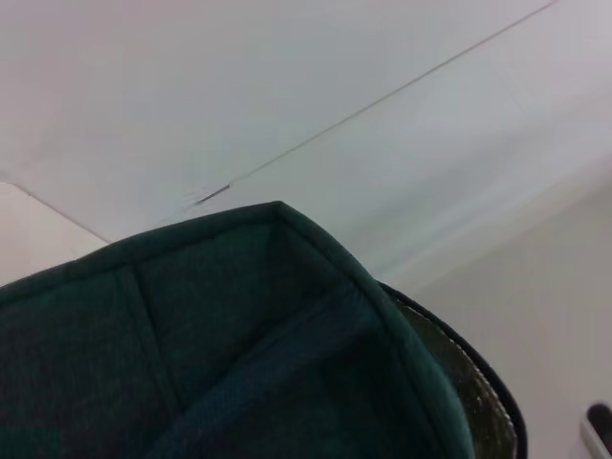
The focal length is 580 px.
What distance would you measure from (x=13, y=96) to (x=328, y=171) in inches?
14.84

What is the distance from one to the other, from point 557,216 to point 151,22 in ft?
4.370

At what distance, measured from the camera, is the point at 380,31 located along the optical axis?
0.518 meters

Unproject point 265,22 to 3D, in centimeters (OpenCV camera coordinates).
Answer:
(-2.6, -16.0, 44.8)

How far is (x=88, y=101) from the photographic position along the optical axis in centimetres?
44.1

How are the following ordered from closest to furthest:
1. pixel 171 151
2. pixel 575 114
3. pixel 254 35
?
1. pixel 254 35
2. pixel 171 151
3. pixel 575 114

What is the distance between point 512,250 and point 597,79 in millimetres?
734

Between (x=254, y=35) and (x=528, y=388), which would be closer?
(x=254, y=35)

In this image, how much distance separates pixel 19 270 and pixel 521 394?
4.551 feet

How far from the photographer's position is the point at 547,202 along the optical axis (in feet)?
4.321

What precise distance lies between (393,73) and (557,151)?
572 millimetres

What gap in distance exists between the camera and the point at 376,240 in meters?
0.994

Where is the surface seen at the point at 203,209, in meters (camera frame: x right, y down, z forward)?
(-0.109, -0.025, 0.655)

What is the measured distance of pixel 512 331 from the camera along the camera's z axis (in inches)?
59.60

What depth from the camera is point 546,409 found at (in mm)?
1521

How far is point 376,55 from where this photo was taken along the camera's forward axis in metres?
0.547

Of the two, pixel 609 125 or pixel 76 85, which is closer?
pixel 76 85

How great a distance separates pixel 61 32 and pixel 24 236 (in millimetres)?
176

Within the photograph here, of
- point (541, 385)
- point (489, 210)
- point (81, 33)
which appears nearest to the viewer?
point (81, 33)

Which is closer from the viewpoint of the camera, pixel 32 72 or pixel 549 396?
pixel 32 72

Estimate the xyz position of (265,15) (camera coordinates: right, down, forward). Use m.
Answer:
(-0.026, -0.163, 0.442)

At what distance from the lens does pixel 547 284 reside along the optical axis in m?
1.504

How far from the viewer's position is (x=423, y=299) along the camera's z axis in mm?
1556
